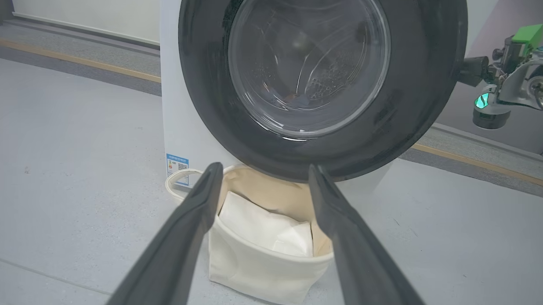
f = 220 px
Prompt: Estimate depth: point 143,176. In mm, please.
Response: 744 millimetres, roughly.

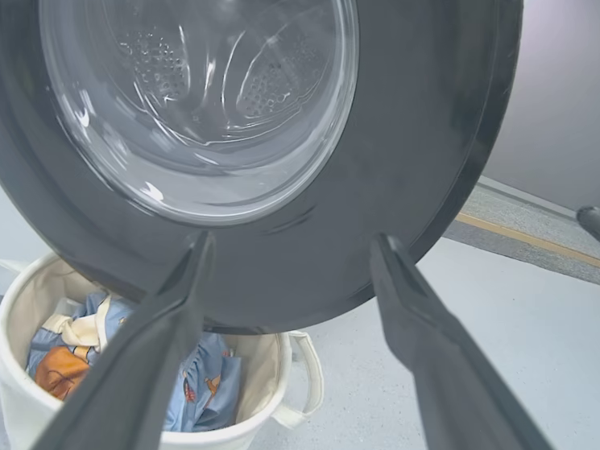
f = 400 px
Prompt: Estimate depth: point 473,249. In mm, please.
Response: 1333 millimetres, roughly.

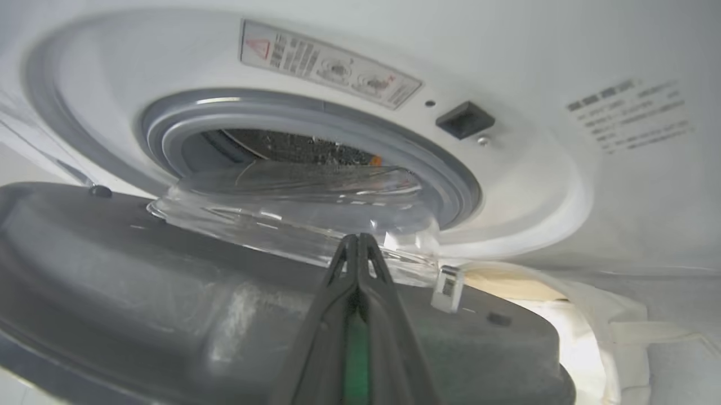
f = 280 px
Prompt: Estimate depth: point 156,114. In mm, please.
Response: 205 millimetres, roughly.

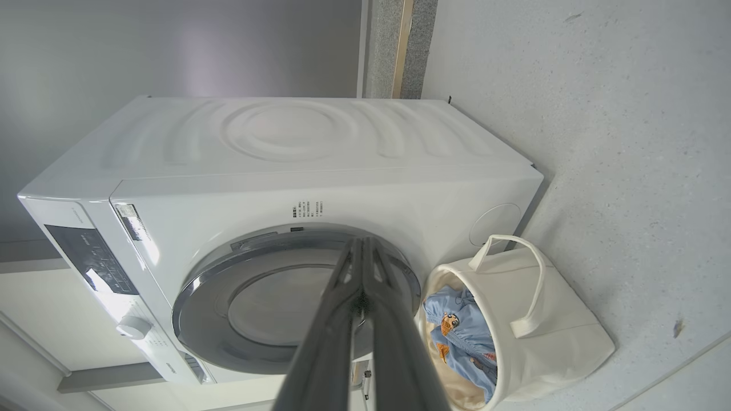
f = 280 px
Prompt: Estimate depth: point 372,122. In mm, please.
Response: 629 millimetres, roughly.

